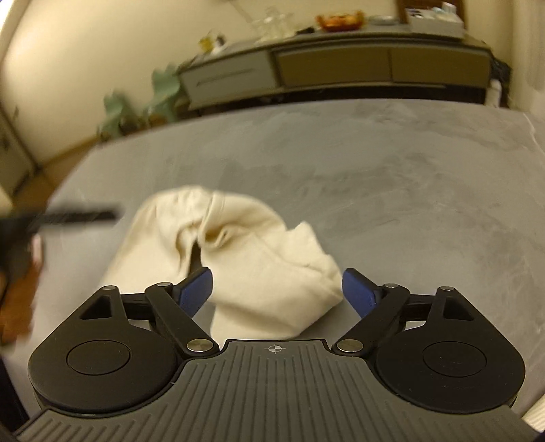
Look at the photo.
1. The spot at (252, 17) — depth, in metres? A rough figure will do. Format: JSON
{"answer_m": 1.17}
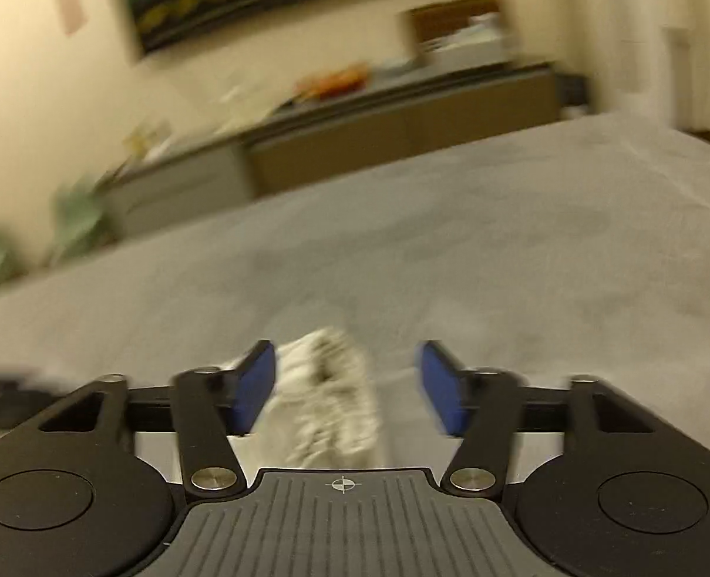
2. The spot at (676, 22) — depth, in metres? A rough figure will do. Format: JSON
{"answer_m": 1.03}
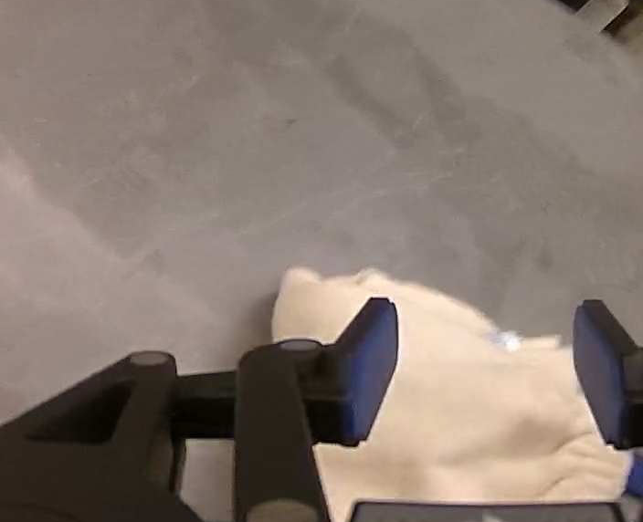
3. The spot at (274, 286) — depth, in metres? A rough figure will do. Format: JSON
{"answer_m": 0.25}
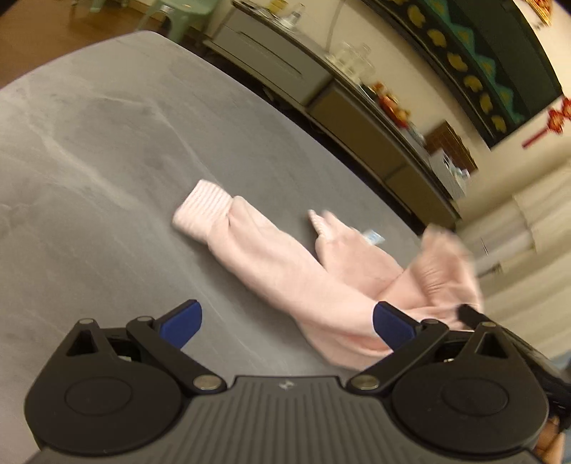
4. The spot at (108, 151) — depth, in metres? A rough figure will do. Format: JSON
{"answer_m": 0.21}
